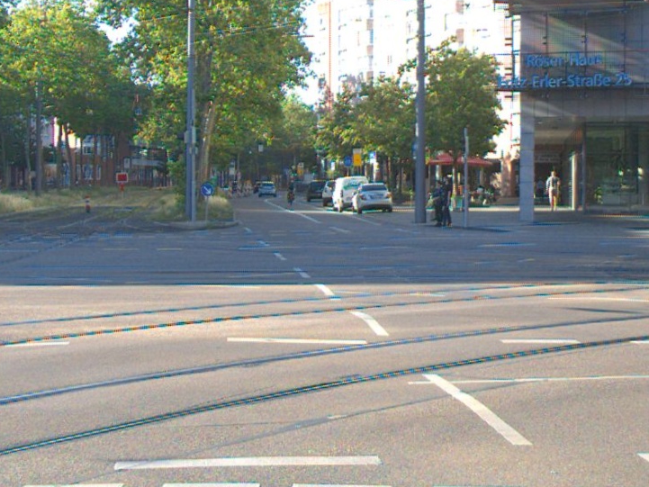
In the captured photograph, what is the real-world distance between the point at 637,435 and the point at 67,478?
361cm

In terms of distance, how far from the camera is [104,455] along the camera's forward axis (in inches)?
341

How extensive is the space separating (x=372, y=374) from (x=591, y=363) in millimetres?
2048

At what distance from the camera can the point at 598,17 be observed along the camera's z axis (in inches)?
2158

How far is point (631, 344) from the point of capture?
14.5 meters

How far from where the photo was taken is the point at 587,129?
60.0 meters

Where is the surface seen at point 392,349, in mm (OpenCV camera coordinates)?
(652, 964, 13903)

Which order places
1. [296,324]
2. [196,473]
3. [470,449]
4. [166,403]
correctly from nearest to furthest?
[196,473]
[470,449]
[166,403]
[296,324]

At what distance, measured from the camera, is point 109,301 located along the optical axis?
1981 cm

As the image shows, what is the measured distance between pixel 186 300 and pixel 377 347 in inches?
243

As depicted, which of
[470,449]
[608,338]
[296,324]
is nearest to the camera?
[470,449]

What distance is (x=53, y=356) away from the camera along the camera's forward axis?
13.1 m

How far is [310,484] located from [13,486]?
1563mm

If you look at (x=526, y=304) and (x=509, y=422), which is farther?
(x=526, y=304)

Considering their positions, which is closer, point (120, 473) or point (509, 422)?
point (120, 473)

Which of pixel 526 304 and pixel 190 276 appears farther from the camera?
pixel 190 276

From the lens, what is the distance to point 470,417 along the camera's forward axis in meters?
9.78

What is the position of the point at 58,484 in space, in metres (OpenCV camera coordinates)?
(-1.40, 1.20, 7.70)

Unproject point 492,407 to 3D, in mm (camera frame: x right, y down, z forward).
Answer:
(1181, 1089, 10239)

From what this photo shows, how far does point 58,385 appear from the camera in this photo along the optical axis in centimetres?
1148

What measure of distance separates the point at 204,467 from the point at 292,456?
596 millimetres

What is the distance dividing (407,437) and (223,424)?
132 centimetres

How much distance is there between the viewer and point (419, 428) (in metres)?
9.37
